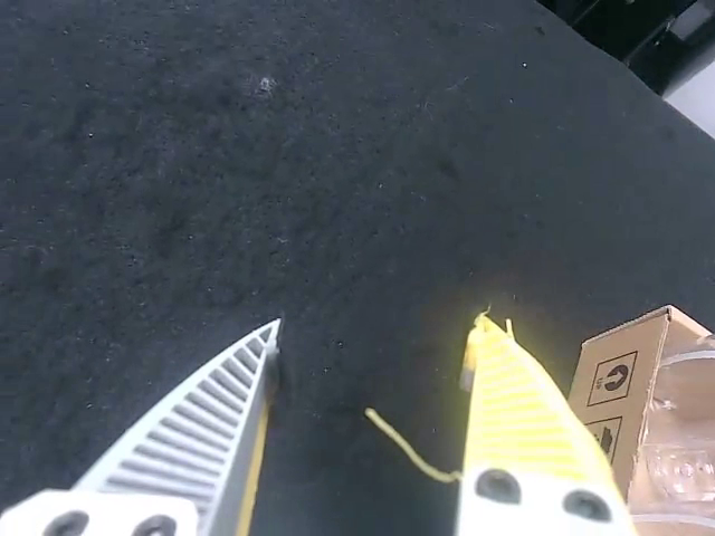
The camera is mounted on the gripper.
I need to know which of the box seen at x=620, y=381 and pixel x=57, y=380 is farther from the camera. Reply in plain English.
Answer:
As for the box seen at x=620, y=381 and pixel x=57, y=380, the farther away is the box seen at x=620, y=381.
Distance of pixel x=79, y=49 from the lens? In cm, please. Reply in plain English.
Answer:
The estimated depth of pixel x=79, y=49 from the camera is 23.9 cm.
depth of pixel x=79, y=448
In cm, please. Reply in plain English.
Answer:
The range from the camera to pixel x=79, y=448 is 17.4 cm.
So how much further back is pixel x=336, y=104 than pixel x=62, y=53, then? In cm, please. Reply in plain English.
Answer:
The offset in depth of pixel x=336, y=104 relative to pixel x=62, y=53 is 3.8 cm.
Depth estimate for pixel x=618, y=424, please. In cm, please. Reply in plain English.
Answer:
The z-distance from the camera to pixel x=618, y=424 is 20.3 cm.
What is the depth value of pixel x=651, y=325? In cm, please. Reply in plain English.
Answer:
From the viewpoint of this photo, pixel x=651, y=325 is 22.1 cm away.
